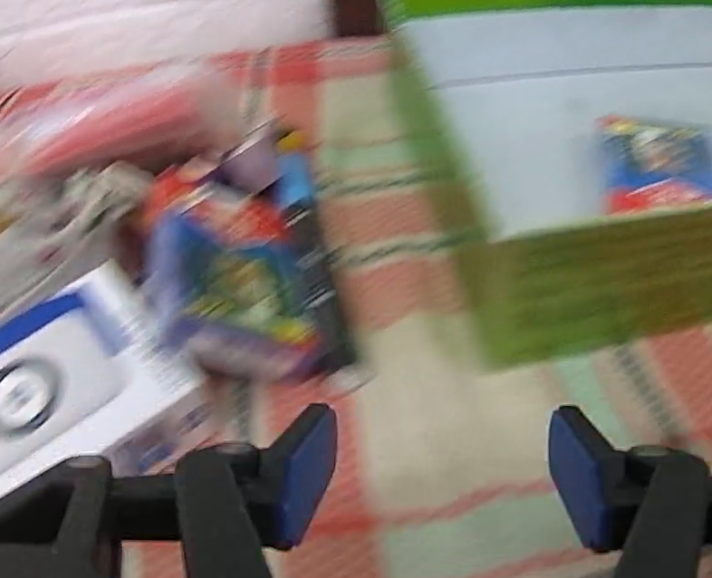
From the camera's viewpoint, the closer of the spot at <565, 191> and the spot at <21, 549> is the spot at <21, 549>.
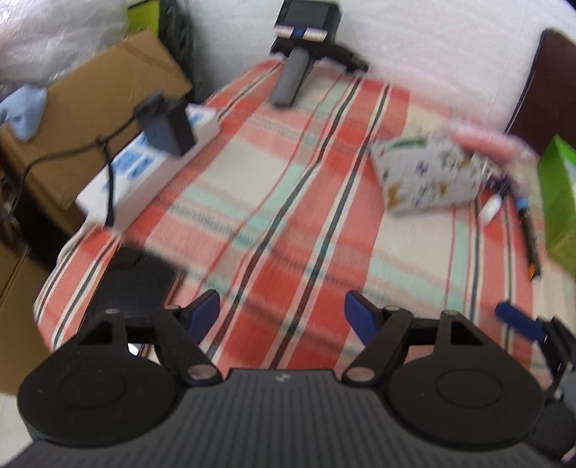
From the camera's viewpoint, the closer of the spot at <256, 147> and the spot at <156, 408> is the spot at <156, 408>.
